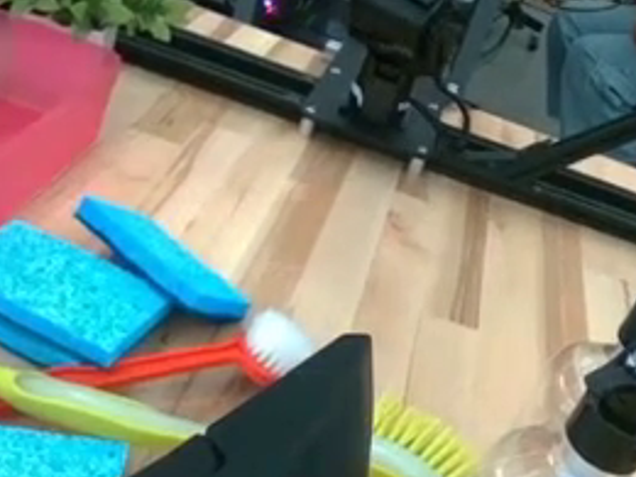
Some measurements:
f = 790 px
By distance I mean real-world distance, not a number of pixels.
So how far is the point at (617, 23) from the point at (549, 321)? 198.9cm.
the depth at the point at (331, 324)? 54.1cm.
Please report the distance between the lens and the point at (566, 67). 236.6cm.
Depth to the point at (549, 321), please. 60.4cm.
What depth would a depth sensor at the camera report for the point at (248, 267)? 57.1cm.
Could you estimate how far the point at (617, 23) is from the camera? 230.6cm.
